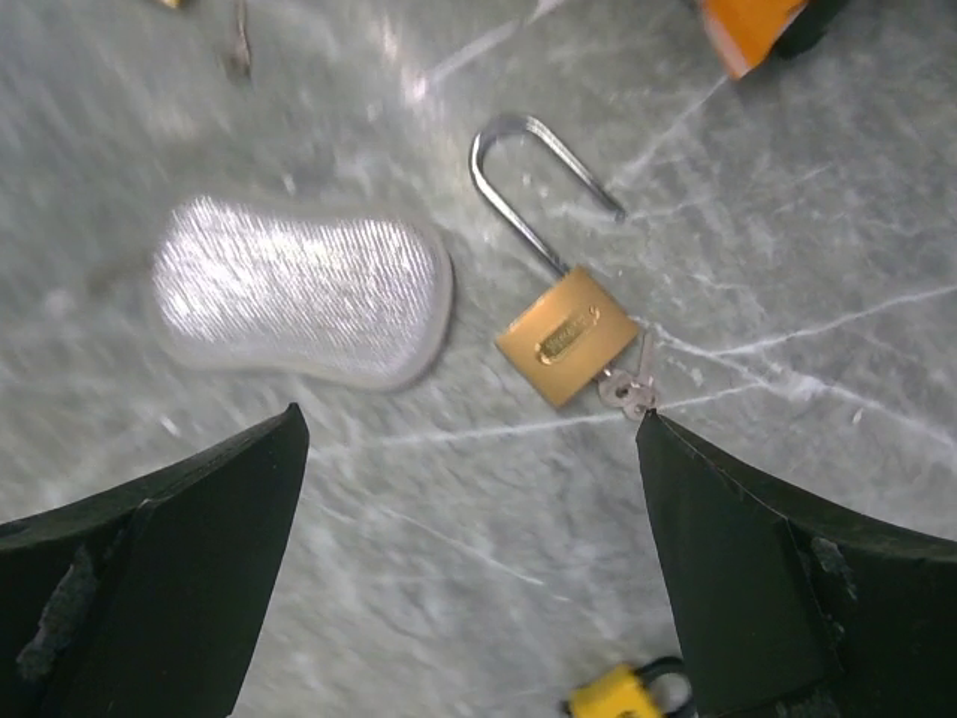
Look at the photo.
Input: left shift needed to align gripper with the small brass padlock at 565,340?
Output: No
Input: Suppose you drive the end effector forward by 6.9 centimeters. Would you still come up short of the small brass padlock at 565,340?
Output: Yes
